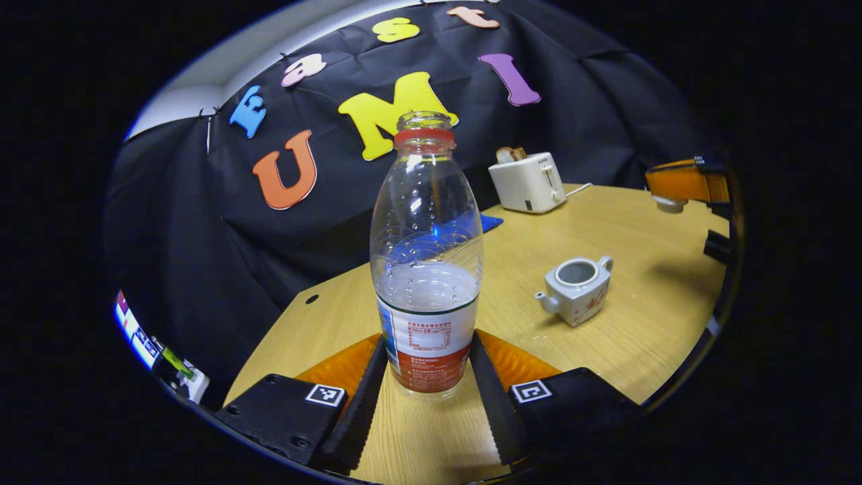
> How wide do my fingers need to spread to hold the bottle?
About 5.7 cm
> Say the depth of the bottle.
About 9.5 cm
